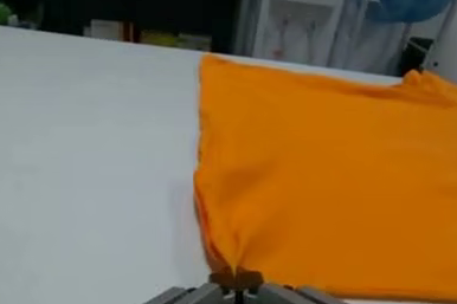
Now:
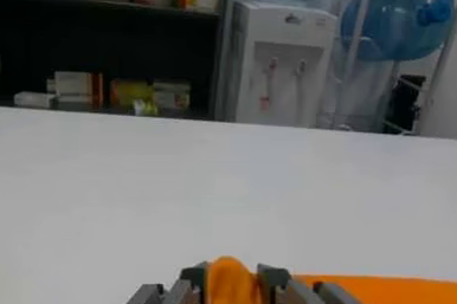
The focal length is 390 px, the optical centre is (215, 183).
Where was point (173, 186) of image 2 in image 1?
[185, 83]
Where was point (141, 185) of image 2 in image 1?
[166, 81]
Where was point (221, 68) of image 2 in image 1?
[241, 22]
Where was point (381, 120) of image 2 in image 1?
hidden
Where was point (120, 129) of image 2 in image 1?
[152, 52]
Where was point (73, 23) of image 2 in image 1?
out of view
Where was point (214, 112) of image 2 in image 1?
hidden
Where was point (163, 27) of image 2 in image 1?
out of view
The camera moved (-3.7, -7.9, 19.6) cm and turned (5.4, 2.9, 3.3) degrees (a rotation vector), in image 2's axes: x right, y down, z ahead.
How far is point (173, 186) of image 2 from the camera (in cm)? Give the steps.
Match in image 1: (185, 83)
Lens distortion: small
Without the rotation = (185, 83) rotated by (-5.4, -2.9, -3.3) degrees = (161, 123)
Shift in y = 123 - 186 = -63 px
Pixels from centre = 123 - 183 = -60 px
Depth = (focal length * move down - pixels from centre * move ahead) / shift = (390 * (-7.9) - (-60) * 19.6) / (-63) = (-3081 - (-1176)) / (-63) = -1905 / (-63) = 30.2 cm
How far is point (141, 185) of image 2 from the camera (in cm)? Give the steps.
Match in image 1: (166, 81)
Lens distortion: small
Without the rotation = (166, 81) rotated by (-5.4, -2.9, -3.3) degrees = (142, 122)
Shift in y = 122 - 185 = -63 px
Pixels from centre = 122 - 183 = -61 px
Depth = (focal length * move down - pixels from centre * move ahead) / shift = (390 * (-7.9) - (-61) * 19.6) / (-63) = (-3081 - (-1195.6)) / (-63) = -1885.4 / (-63) = 29.9 cm
